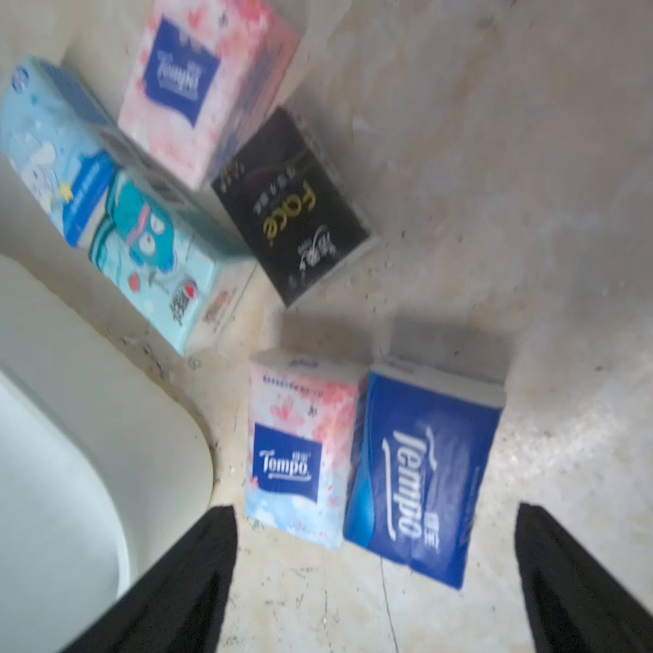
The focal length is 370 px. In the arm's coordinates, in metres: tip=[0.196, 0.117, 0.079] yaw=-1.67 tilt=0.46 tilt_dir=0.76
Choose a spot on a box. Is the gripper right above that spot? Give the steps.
Box: at (215, 48)
Going straight down, the gripper lands at: (404, 446)
Error right in the image ≈ -0.081 m
Error up in the image ≈ 0.141 m
Image right, in the arm's axes = (cos(yaw), sin(yaw)) = (cos(-1.67), sin(-1.67)) = (-0.099, -0.995)
Image up, in the arm's axes = (-sin(yaw), cos(yaw)) = (0.995, -0.099)
Move = error right × image right + error up × image up = -0.081 × (-0.099, -0.995) + 0.141 × (0.995, -0.099) = (0.148, 0.067) m
New position = tip + move = (0.196, 0.117) + (0.148, 0.067) = (0.344, 0.184) m
Length of the move = √(0.148² + 0.067²) = 0.162 m
Lined up (within 0.02 m)? 0.162 ≥ 0.02, so no
